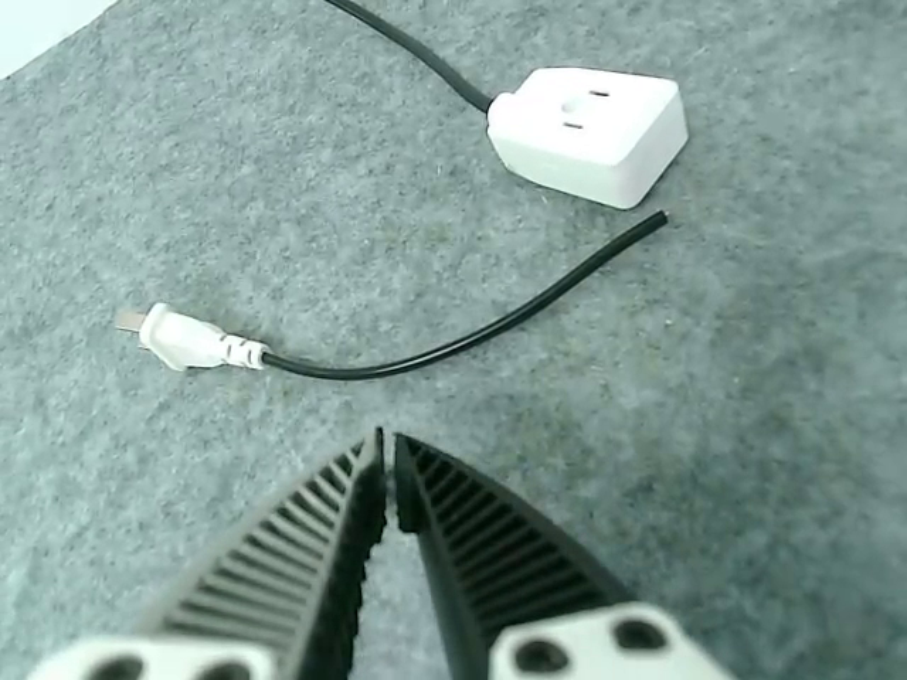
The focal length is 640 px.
<question>Find the loose two-prong plug in the camera frame (x right, y down, z forward) and report its coordinates in inches.</question>
<answer>(-3.3, 0.1, 8.1)</answer>
<question>What translation vector, in inches, points from the camera to the white outlet socket? Axes: x right, y down, z forward.</question>
<answer>(1.5, -2.1, 6.5)</answer>
